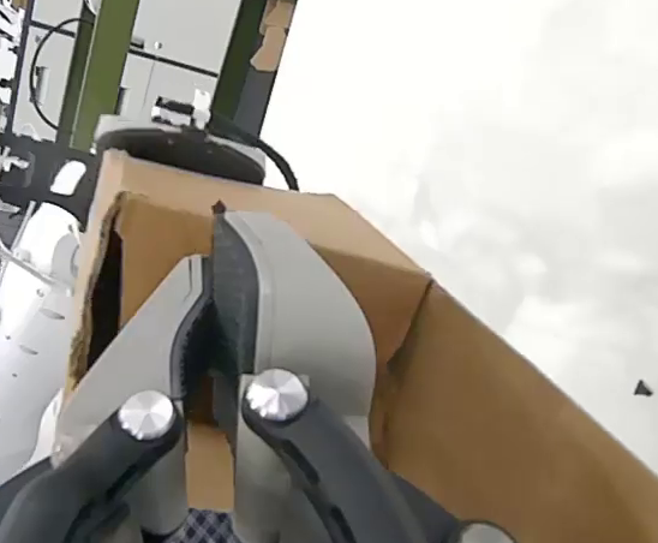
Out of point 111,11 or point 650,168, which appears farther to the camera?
point 111,11

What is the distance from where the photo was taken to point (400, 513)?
0.074m

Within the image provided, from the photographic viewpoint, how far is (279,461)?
84mm

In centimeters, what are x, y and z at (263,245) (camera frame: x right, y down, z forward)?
(-1.3, -0.5, 10.9)

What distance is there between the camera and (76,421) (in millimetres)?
81

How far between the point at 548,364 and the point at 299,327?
25.2 centimetres

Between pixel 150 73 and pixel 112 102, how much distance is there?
0.705 m

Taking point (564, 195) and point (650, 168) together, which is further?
point (564, 195)

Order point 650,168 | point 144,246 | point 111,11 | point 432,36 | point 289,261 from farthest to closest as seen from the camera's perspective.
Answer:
point 111,11 → point 432,36 → point 650,168 → point 144,246 → point 289,261

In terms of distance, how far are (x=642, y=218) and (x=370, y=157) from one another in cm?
22.3

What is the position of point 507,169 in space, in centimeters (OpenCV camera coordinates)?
(10.4, -6.0, 35.1)

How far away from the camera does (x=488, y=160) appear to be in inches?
14.33

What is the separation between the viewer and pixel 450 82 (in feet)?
1.303

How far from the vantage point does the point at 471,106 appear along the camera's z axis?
0.379 m

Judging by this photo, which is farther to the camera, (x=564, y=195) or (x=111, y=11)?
(x=111, y=11)

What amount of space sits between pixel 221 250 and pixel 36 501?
6.4 cm

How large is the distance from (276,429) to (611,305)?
253 mm

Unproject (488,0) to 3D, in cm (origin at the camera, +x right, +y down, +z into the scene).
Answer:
(10.2, -17.4, 37.4)

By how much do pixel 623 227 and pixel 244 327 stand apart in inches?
9.65

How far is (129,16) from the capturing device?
0.749 m

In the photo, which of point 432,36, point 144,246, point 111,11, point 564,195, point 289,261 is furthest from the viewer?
point 111,11

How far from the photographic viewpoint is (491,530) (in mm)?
77

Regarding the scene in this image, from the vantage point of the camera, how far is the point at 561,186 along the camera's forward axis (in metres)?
0.321
